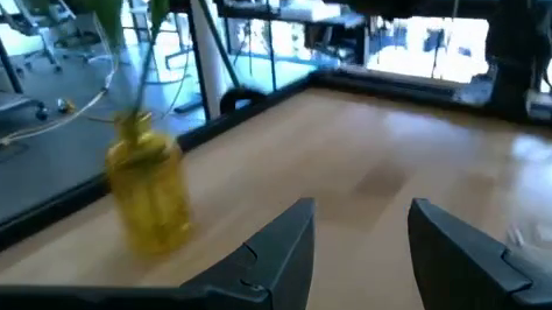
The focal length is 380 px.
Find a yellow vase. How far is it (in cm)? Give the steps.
Pixel: (144, 157)
Endpoints: (136, 117), (158, 253)
Span in pixels = sqrt((158 - 136)^2 + (253 - 117)^2) = 138 px
Real span: about 13.2 cm
Depth = focal length * real span / span in pixels = 380 * 13.2 / 138 = 36.3 cm
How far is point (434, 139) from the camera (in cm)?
58.2
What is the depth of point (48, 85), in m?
3.583
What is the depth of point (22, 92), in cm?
324.8
